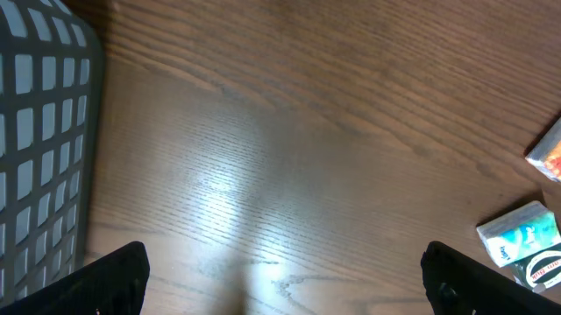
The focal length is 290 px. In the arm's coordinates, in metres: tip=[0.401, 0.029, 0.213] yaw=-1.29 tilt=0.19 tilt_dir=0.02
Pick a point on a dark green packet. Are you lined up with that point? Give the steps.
Dark green packet: pixel (536, 270)
Spot straight below the gripper: (270, 135)
Offset right in the picture ~ 0.327 m
Offset up in the picture ~ -0.166 m
Picture right, in the arm's axes = (cos(yaw), sin(yaw)) = (cos(-1.29), sin(-1.29)) = (0.277, -0.961)
Picture up, in the arm's axes = (-sin(yaw), cos(yaw)) = (0.961, 0.277)
Move = offset right * picture right + offset up * picture up = 0.327 * (0.277, -0.961) + (-0.166) * (0.961, 0.277) = (-0.069, -0.360) m
Target = tip + move = (0.401, 0.029) + (-0.069, -0.360) = (0.332, -0.331) m
Distance to move = sqrt((-0.069)**2 + (-0.360)**2) = 0.367 m
Lined up (within 0.02 m)? 0.367 >= 0.02, so no
